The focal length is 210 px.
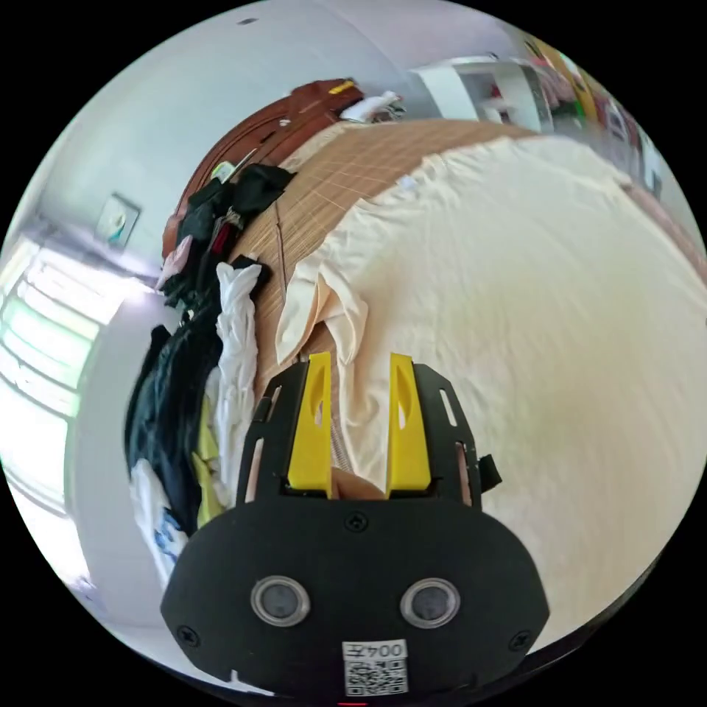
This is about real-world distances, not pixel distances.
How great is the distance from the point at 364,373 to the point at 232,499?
1.215ft

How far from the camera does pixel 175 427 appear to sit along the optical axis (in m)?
0.341

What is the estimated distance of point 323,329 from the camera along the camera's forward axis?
32.1 cm

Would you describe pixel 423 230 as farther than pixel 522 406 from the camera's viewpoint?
Yes

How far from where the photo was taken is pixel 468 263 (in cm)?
22.7

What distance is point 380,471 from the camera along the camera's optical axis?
20.2 centimetres

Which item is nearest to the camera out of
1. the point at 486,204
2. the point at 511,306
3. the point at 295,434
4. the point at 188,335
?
the point at 295,434

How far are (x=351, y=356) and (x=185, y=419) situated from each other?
0.390 metres

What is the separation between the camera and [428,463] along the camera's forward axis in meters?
0.066

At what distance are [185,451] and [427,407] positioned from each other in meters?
0.490

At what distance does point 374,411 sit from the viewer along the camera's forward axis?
230 mm

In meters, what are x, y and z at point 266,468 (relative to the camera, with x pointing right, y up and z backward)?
(-0.031, -0.037, -0.063)

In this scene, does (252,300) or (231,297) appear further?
(252,300)

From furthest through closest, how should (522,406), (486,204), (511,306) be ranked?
(486,204) > (511,306) > (522,406)

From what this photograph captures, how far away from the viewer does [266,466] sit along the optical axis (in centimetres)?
6.4

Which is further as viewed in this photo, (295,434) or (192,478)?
(192,478)

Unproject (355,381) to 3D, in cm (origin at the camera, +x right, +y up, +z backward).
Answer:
(0.0, -2.5, -25.4)

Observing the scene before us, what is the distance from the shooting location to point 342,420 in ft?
0.799

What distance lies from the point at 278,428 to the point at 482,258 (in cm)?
28.7

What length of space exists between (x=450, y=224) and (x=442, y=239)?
3.5cm

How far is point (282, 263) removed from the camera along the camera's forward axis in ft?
1.672

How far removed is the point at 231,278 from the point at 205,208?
1.026 m

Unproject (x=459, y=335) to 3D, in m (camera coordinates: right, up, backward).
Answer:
(0.114, 0.029, -0.210)
